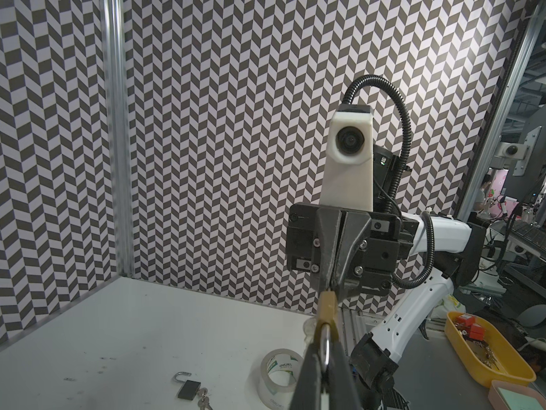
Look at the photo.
The straight-line distance between the surface at (391, 216) and the surface at (421, 105) is 567 millimeters.
Seen from the camera, the surface at (391, 216) lies at a depth of 188 millimeters.
Between the surface at (330, 276) and the surface at (421, 105), the one lying at greater depth is the surface at (421, 105).
The depth of the surface at (322, 77) is 629 millimeters.
Measured point to point, the surface at (322, 77) and the surface at (80, 333) are 824 millimeters apart.
